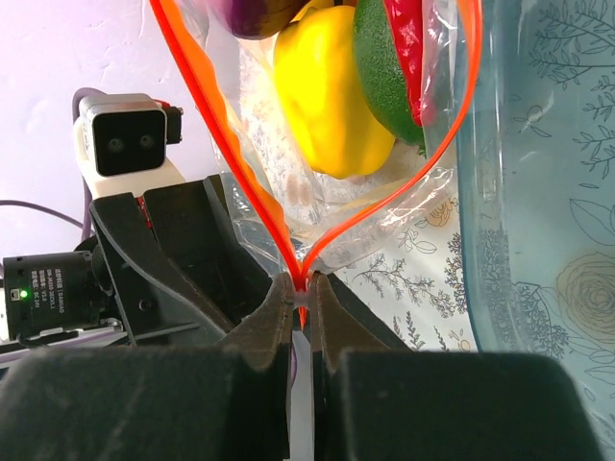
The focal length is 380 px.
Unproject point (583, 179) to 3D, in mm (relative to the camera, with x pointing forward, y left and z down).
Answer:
(160, -118, -24)

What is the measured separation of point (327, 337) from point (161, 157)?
0.195 meters

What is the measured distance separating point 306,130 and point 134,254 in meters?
0.132

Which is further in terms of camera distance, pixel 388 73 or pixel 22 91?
pixel 22 91

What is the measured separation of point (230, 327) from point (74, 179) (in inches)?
23.86

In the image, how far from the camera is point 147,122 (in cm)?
21.9

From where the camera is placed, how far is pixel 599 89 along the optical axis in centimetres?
15.1

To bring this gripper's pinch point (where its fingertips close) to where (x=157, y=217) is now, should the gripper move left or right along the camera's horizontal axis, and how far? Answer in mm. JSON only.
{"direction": "left", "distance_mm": 84}

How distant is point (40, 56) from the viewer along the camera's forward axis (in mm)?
553

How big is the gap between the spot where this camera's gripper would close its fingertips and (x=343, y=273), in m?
0.227

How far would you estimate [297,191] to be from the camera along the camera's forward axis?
0.459 m

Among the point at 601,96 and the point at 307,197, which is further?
the point at 307,197

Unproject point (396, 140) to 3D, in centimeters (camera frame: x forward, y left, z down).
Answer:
(27.4, -6.4, -6.8)

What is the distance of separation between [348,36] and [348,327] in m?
0.168

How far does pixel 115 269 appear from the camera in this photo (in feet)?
0.648

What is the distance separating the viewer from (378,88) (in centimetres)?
18.2

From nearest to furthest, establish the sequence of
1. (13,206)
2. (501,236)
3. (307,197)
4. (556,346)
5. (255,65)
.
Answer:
1. (556,346)
2. (501,236)
3. (307,197)
4. (255,65)
5. (13,206)

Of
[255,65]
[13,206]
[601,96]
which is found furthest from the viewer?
[13,206]

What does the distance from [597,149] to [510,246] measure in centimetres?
6.1

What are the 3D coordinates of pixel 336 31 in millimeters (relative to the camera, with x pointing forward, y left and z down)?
(198, -15, -107)

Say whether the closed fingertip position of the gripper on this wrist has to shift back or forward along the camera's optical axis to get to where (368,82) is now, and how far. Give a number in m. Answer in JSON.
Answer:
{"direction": "forward", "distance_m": 0.039}

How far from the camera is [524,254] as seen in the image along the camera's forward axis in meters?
0.190

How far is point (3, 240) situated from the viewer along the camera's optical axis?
628 millimetres

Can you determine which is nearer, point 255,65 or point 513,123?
point 513,123

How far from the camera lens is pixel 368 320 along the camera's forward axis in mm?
343

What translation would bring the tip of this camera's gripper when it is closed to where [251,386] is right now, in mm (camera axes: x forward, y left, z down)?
(-106, 5, -2)

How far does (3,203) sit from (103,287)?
0.498 metres
